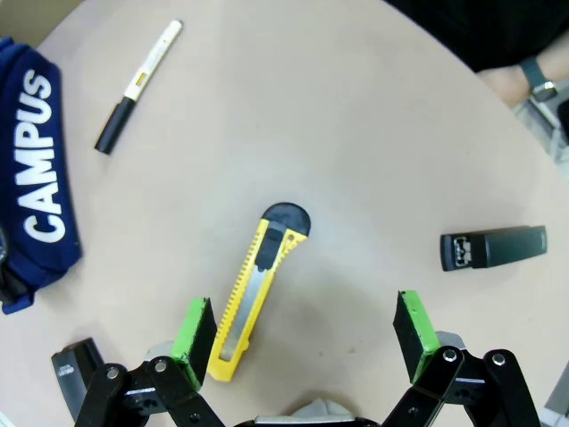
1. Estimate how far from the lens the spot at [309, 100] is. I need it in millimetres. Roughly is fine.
About 264 mm from the camera.
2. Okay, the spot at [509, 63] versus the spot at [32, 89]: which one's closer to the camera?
Going with the spot at [32, 89].
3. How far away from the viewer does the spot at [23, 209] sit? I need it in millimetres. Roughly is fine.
The spot at [23, 209] sits about 178 mm away.
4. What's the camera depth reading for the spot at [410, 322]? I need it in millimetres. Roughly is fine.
Depth: 110 mm.
